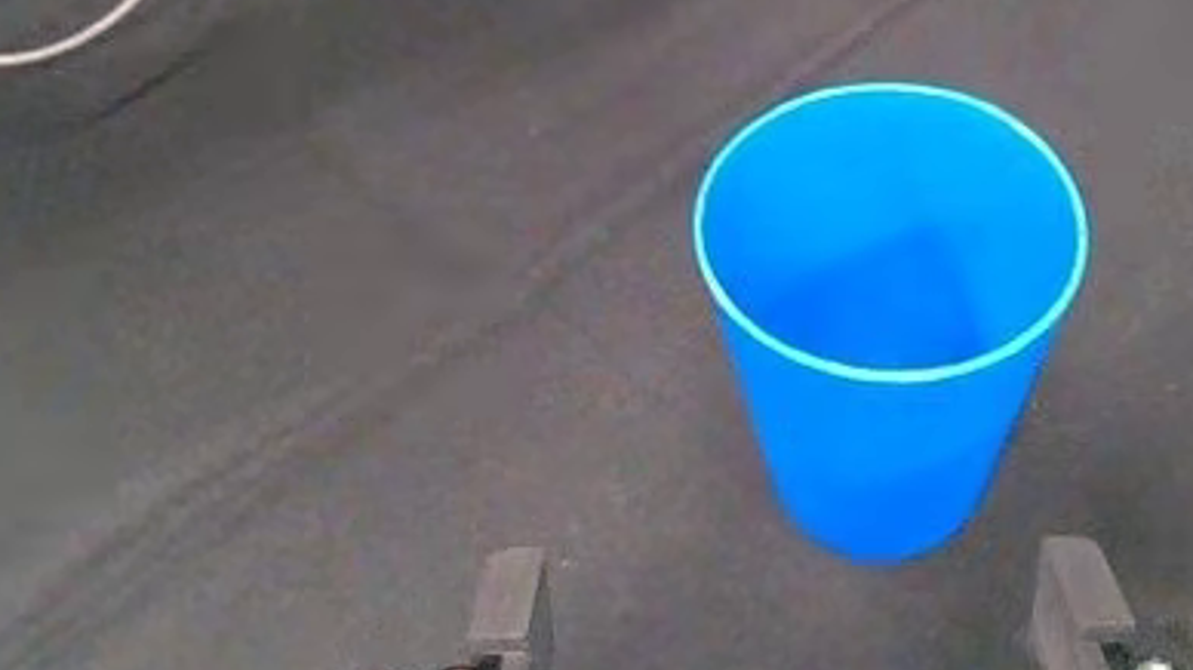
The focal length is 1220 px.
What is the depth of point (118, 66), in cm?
36.9
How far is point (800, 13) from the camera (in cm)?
36.2
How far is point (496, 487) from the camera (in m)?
0.264
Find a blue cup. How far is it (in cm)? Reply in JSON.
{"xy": [890, 311], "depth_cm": 25.8}
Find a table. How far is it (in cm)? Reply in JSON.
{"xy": [336, 204], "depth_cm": 32.4}
